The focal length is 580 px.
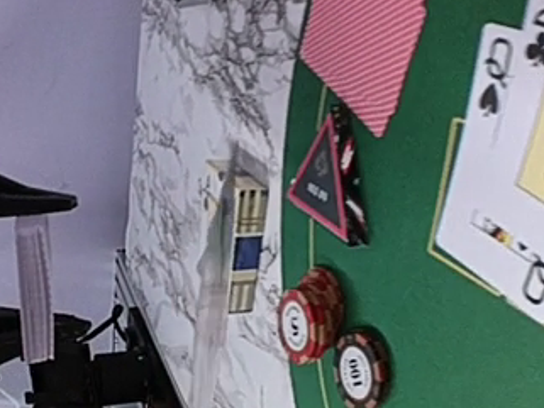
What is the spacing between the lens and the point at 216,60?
1.455 ft

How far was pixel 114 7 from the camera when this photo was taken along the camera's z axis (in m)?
0.66

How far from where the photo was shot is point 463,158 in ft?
0.70

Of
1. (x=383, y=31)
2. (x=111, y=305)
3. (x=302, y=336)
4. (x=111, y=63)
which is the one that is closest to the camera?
(x=383, y=31)

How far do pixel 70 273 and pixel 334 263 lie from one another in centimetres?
60.6

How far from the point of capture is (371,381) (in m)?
0.26

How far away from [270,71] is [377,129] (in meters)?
0.12

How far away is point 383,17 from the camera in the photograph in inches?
9.87

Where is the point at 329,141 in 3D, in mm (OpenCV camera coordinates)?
(28, -30, 281)

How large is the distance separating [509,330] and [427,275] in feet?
0.16

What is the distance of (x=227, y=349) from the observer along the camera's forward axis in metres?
0.44

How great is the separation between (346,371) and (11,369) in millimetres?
408

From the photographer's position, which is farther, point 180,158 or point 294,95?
point 180,158

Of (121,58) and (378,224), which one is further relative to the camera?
(121,58)

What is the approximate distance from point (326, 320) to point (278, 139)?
124 millimetres

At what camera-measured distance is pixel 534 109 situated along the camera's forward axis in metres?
0.18

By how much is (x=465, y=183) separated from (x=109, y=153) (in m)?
0.61

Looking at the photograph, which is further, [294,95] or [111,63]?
[111,63]

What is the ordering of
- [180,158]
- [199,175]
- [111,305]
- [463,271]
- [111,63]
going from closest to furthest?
[463,271], [199,175], [180,158], [111,63], [111,305]

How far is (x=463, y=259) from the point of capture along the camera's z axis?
21.7 cm

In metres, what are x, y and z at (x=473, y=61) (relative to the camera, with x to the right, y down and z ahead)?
(0.076, -0.052, 0.206)

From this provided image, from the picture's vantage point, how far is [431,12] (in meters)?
0.22

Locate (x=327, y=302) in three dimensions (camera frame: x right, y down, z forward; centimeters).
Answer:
(2.8, 4.9, 28.9)
